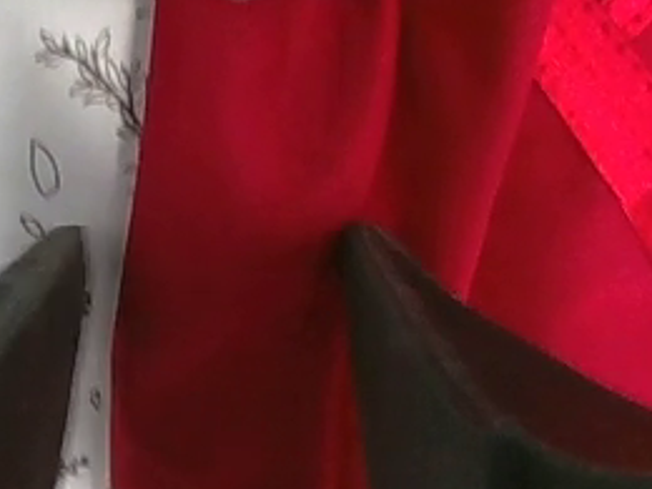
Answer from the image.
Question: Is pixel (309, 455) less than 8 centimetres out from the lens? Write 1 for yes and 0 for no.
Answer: 0

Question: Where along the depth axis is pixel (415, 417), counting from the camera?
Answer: 10.2 centimetres

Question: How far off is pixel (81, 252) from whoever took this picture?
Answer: 14.3 centimetres

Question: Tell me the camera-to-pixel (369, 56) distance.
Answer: 14.0 centimetres

